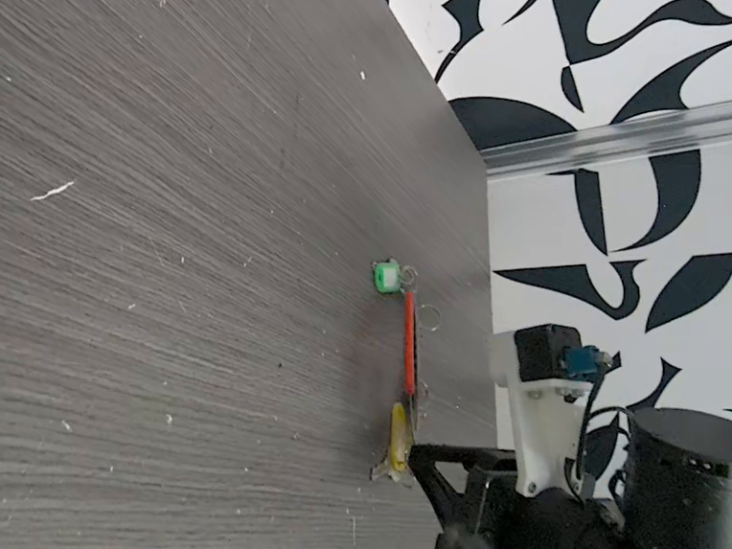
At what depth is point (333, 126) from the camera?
49.1 centimetres

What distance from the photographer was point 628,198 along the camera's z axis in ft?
3.014

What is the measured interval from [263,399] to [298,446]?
0.150 feet

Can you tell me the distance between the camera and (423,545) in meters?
0.570

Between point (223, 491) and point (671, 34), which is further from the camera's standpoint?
point (671, 34)

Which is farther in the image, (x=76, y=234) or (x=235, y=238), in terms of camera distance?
(x=235, y=238)

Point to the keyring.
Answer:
(410,341)

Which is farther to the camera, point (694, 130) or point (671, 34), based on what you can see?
point (694, 130)

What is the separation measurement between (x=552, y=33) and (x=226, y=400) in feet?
1.904

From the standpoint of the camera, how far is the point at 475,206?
0.858 m

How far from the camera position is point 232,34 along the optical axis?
0.370 meters

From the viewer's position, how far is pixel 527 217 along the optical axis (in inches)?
37.76

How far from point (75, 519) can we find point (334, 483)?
0.732 ft

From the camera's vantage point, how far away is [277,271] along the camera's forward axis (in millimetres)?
395

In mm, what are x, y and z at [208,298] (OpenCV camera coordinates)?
(-83, 11, 327)

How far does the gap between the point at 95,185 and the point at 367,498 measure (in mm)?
311

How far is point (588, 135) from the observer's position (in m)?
0.931

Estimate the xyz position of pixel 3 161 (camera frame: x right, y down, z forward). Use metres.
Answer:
(-0.134, -0.039, 0.213)
